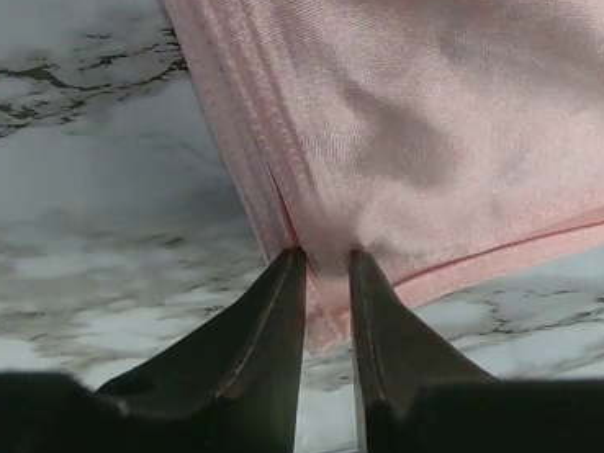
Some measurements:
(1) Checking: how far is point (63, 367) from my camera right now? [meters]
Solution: 0.187 m
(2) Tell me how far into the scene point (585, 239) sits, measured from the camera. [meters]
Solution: 0.172 m
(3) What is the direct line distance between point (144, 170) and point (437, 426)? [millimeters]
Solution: 105 mm
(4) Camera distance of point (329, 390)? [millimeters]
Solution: 233 mm
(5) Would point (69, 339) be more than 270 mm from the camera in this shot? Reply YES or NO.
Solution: NO
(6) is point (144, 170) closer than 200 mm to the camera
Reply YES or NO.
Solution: YES
